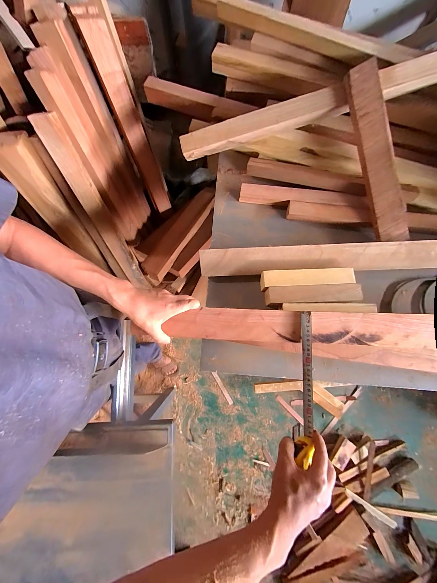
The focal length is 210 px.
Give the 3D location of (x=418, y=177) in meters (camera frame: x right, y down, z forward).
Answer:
(0.549, -0.314, 0.567)

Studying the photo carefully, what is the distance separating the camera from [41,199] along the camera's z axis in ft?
2.482

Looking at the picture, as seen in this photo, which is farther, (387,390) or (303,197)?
(387,390)

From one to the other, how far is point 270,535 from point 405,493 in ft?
4.807

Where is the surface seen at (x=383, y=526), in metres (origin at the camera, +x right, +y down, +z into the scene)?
(0.884, 1.261, 1.104)

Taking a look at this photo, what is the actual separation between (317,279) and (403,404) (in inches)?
55.68

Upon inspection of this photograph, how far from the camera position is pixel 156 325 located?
0.420 metres

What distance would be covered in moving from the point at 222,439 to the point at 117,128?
155.7 centimetres

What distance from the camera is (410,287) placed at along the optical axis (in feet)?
1.766

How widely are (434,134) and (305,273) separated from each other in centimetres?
52.4

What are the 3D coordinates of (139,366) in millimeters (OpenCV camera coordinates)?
(-325, 309, 849)

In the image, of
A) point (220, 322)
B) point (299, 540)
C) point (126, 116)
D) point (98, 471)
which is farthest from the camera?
point (299, 540)

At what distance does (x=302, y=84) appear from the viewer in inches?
22.00

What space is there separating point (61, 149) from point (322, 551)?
2058 millimetres

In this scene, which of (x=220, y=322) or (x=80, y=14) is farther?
(x=80, y=14)

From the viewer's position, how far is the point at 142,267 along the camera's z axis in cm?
90.1

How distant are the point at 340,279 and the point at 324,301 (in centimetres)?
6.8

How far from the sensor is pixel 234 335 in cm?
44.9

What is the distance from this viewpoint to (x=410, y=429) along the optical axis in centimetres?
121.3

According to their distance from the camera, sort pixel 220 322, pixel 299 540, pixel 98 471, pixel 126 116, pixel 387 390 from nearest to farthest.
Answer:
1. pixel 220 322
2. pixel 98 471
3. pixel 126 116
4. pixel 299 540
5. pixel 387 390

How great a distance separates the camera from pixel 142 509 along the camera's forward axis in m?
0.503

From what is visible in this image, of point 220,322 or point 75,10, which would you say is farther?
point 75,10

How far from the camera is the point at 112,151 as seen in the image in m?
0.742
